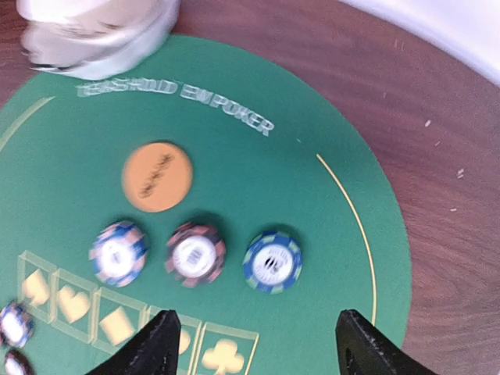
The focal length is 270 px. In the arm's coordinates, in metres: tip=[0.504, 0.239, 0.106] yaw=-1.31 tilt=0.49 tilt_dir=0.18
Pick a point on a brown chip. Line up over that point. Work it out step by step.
Brown chip: pixel (194, 256)
Where the gripper would land: (252, 274)
Gap right in the image ≈ -0.038 m
Gap up in the image ≈ 0.014 m
Image right, in the arm's axes = (cos(yaw), sin(yaw)) = (cos(-1.31), sin(-1.31)) = (0.258, -0.966)
Image up, in the arm's axes = (-sin(yaw), cos(yaw)) = (0.966, 0.258)
Move = gap right · image right + gap up · image up = -0.038 · (0.258, -0.966) + 0.014 · (0.966, 0.258) = (0.004, 0.040) m
Target = tip + move = (0.504, 0.239) + (0.004, 0.040) = (0.508, 0.279) m
Length of the move = √(0.004² + 0.040²) = 0.040 m
Already lined up (within 0.02 m)? 0.040 ≥ 0.02, so no
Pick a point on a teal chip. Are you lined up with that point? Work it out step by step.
Teal chip: pixel (273, 262)
Where the gripper would land: (252, 274)
Gap right in the image ≈ 0.014 m
Gap up in the image ≈ 0.009 m
Image right, in the arm's axes = (cos(yaw), sin(yaw)) = (cos(-1.31), sin(-1.31)) = (0.258, -0.966)
Image up, in the arm's axes = (-sin(yaw), cos(yaw)) = (0.966, 0.258)
Move = gap right · image right + gap up · image up = 0.014 · (0.258, -0.966) + 0.009 · (0.966, 0.258) = (0.012, -0.011) m
Target = tip + move = (0.504, 0.239) + (0.012, -0.011) = (0.516, 0.228) m
Length of the move = √(0.012² + (-0.011)²) = 0.016 m
Lined up (within 0.02 m)? 0.016 < 0.02, so yes
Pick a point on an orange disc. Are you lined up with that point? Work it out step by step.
Orange disc: pixel (156, 176)
Where the gripper would land: (252, 274)
Gap right in the image ≈ -0.067 m
Gap up in the image ≈ 0.068 m
Image right, in the arm's axes = (cos(yaw), sin(yaw)) = (cos(-1.31), sin(-1.31)) = (0.258, -0.966)
Image up, in the arm's axes = (-sin(yaw), cos(yaw)) = (0.966, 0.258)
Move = gap right · image right + gap up · image up = -0.067 · (0.258, -0.966) + 0.068 · (0.966, 0.258) = (0.048, 0.082) m
Target = tip + move = (0.504, 0.239) + (0.048, 0.082) = (0.552, 0.321) m
Length of the move = √(0.048² + 0.082²) = 0.095 m
Lined up (within 0.02 m)? 0.095 ≥ 0.02, so no
